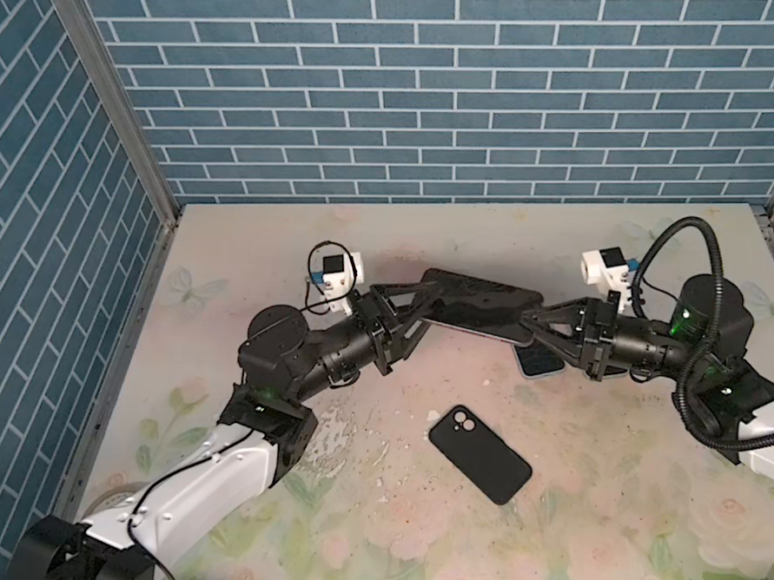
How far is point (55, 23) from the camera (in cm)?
93.3
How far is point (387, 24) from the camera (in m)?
0.976
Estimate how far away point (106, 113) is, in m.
1.064
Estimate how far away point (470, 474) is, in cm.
90.8
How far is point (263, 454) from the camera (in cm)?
59.0
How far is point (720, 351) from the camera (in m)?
0.603
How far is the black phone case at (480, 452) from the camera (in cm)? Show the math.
Actual size ≈ 14.8 cm
Endpoints: (444, 415), (517, 489)
Size in the image = √((517 - 444)² + (489 - 415)²) = 104 px
Focal length ≈ 640 px
Distance = focal length · actual size / size in the image = 640 · 14.8 / 104 = 91.1 cm
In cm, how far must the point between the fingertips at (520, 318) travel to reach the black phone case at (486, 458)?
30.3
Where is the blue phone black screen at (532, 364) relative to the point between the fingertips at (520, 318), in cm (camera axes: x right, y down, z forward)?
4.9, 9.5, 28.4
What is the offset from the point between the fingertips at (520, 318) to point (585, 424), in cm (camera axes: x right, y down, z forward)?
12.3, 17.8, 24.0
